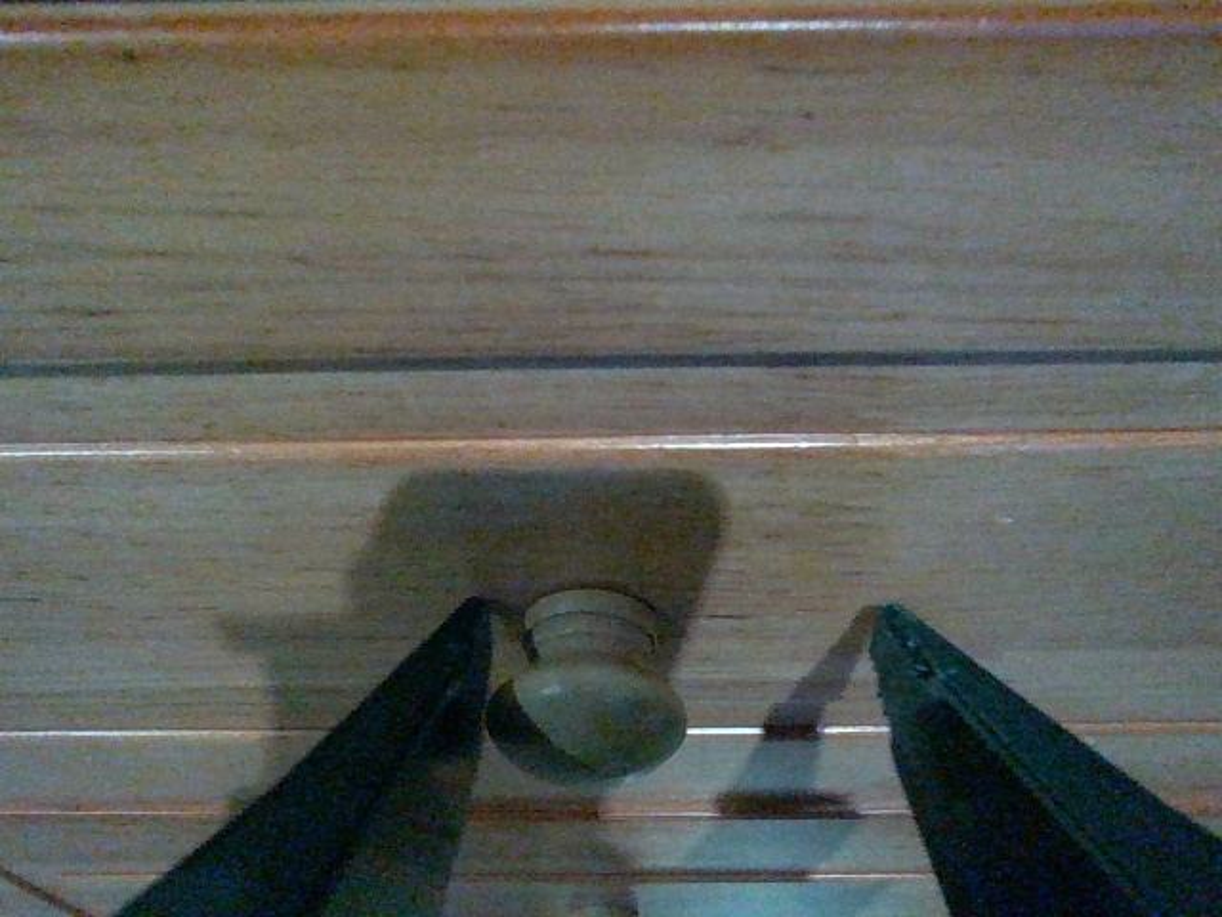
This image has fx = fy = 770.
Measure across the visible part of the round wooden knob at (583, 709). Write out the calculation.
Real size ≈ 2.4 cm
Opposite edges: (556, 592), (601, 783)
Size in pixels = sqrt((601 - 556)^2 + (783 - 592)^2) = 196 px
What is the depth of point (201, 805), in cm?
14.6
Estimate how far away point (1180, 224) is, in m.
0.06
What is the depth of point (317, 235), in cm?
6.4
